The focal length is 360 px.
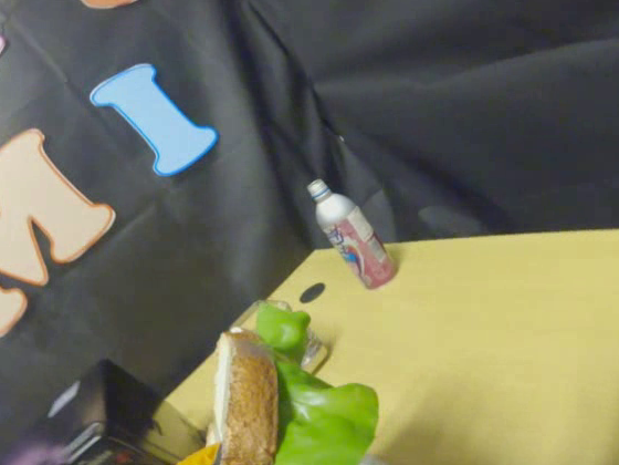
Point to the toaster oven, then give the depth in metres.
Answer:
(81,463), 0.154 metres

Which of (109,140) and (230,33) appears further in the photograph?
(230,33)

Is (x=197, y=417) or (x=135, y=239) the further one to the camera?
(x=135, y=239)

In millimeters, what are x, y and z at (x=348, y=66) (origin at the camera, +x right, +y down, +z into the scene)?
(114, -506, 863)

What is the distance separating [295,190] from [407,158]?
0.335 meters

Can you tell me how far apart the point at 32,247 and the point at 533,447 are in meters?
0.787

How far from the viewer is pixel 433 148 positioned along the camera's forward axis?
34.54 inches

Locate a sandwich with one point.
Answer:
(270, 430)

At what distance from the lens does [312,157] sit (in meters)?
0.920

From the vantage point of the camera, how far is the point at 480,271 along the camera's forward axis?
1.475 feet

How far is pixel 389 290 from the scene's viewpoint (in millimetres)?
520

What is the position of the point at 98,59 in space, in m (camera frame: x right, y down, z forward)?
(-0.457, -0.500, 0.653)

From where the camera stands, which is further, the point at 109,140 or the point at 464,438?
the point at 109,140

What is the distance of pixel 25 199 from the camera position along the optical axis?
0.536 meters

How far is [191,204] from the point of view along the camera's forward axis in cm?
72.3

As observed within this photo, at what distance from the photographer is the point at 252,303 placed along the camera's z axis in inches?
29.83

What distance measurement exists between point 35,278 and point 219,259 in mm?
377

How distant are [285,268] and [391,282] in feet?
1.083

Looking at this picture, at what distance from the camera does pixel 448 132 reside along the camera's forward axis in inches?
32.22

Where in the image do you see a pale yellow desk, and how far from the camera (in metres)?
(546, 352), 0.273 metres

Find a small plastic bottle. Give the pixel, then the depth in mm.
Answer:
[354,236], 512 mm
